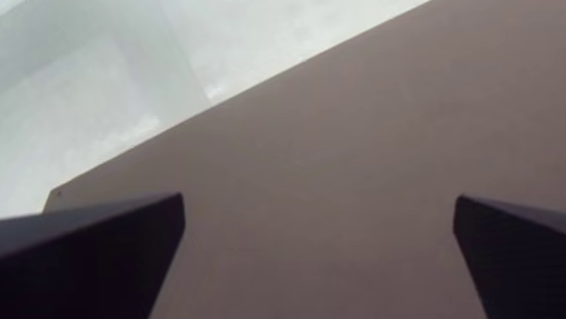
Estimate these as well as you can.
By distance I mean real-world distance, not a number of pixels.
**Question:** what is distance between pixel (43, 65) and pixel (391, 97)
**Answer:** 509 mm.

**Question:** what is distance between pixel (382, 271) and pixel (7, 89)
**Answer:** 619 mm.

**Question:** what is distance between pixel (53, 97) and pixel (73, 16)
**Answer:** 126 mm.

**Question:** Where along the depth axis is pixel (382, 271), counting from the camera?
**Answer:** 224 mm.

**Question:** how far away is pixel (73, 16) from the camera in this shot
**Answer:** 584 mm.

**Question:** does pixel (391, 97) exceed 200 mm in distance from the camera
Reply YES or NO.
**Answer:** YES.

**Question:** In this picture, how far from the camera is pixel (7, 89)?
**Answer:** 606 mm.

